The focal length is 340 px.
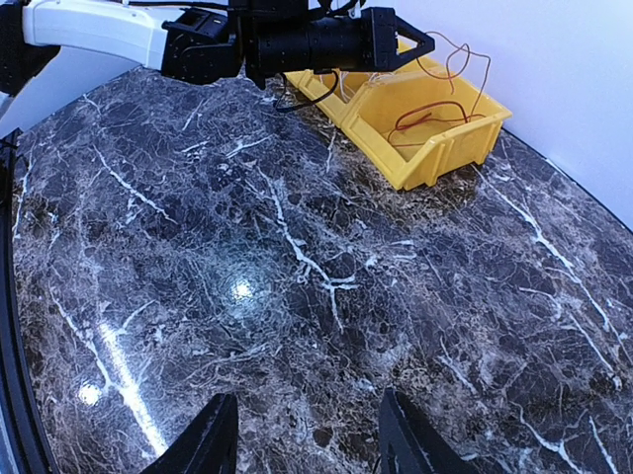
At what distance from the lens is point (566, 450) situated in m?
0.199

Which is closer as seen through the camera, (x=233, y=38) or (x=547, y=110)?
(x=233, y=38)

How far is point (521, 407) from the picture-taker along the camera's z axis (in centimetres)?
23.1

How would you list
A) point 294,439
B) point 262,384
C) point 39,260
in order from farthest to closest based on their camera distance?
1. point 39,260
2. point 262,384
3. point 294,439

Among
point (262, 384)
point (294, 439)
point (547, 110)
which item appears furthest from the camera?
point (547, 110)

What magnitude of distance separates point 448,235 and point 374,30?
22.1cm

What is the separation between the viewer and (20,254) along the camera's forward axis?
357 millimetres

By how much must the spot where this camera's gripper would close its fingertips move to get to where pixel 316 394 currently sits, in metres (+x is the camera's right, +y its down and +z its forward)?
(0.007, 0.076, 0.163)

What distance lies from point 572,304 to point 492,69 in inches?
14.50

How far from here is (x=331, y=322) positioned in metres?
0.293

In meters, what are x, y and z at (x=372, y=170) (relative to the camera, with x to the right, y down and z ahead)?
(0.078, -0.081, 0.399)

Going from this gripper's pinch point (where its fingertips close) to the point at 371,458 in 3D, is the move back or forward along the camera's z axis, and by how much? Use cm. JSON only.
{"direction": "forward", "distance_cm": 13.0}

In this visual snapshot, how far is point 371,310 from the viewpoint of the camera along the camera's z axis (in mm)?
298

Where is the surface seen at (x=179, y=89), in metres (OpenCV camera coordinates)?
(-0.237, -0.276, 0.558)

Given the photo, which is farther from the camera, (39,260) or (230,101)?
(230,101)

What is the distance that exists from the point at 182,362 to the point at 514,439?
301 millimetres

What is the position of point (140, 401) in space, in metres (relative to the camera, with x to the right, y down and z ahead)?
(-0.149, 0.147, 0.254)

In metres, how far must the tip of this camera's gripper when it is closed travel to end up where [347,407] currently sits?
0.180

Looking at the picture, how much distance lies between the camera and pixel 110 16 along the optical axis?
237 millimetres

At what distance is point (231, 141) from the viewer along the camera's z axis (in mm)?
448

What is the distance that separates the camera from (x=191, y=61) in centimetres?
27.5

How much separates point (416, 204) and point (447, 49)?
0.323 metres

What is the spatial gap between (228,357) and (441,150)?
11.28 inches

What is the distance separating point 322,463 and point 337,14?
1.320 feet

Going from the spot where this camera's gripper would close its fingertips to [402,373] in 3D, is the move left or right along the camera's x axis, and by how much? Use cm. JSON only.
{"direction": "right", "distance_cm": 7.9}

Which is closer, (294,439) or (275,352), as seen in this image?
(294,439)

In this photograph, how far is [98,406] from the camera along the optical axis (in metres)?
0.249
